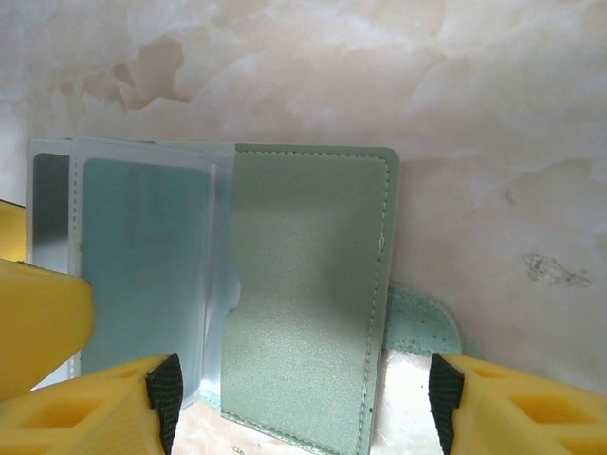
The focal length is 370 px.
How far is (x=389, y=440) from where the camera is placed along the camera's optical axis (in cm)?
12.5

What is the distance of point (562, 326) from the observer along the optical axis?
0.336ft

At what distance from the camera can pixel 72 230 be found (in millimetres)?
96

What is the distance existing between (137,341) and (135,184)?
49 mm

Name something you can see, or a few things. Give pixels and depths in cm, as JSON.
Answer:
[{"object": "teal card", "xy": [142, 256], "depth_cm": 11.5}]

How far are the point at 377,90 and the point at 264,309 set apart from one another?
82 millimetres

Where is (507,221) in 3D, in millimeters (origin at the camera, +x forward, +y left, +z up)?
(106, -58, 3)

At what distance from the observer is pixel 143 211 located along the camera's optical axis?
0.371 ft

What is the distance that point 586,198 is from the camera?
0.10 m

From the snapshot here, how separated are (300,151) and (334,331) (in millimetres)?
60

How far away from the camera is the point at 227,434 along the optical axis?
0.15 m

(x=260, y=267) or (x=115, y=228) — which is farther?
(x=260, y=267)

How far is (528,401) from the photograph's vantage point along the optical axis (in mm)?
70

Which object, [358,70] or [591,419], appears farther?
[358,70]

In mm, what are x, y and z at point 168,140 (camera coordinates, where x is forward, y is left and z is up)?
(153, 56, 37)

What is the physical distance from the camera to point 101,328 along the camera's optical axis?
0.10 metres

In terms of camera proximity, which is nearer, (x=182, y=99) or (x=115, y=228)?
(x=115, y=228)

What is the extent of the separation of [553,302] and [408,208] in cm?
4.8
